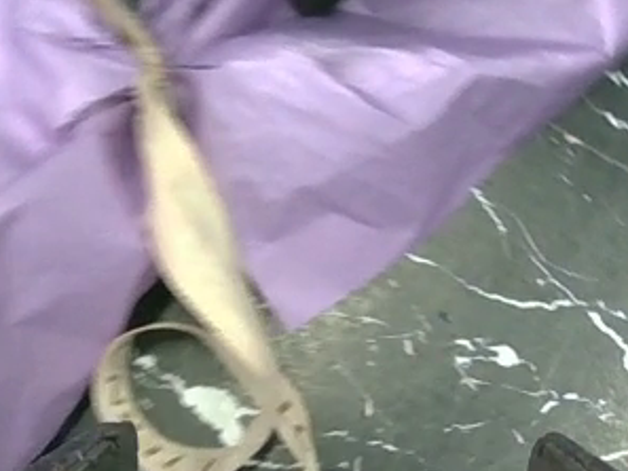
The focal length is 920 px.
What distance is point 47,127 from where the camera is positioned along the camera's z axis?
23.7 cm

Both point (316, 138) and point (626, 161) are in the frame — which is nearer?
point (316, 138)

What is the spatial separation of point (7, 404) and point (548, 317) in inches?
6.00

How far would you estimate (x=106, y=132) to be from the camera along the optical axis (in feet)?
0.754

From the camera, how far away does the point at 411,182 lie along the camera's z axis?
0.257 m

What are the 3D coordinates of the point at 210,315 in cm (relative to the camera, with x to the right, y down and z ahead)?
(-2.5, 2.0, 22.1)

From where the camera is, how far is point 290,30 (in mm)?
255

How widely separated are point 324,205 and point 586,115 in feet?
0.291

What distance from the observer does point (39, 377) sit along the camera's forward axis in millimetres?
227

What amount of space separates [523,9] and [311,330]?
0.357 feet

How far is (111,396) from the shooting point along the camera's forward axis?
0.826 feet

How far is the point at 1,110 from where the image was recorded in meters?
0.239

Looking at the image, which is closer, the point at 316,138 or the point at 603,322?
the point at 316,138

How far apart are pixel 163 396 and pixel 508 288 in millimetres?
106

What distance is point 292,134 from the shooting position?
245 mm

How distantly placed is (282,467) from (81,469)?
147 millimetres

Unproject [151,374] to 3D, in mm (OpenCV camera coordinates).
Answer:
(-47, 41, 267)

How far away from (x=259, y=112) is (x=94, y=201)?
5.0 centimetres

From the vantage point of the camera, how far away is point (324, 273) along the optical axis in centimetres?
26.5

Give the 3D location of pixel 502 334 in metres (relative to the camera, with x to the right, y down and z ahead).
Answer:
(0.056, 0.030, 0.267)
